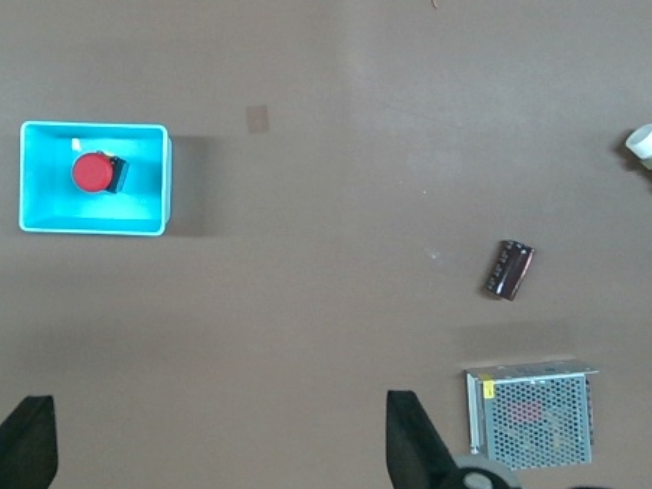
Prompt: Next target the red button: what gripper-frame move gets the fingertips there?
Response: 5.9 inches to the left; 2.1 inches up; 14.8 inches forward

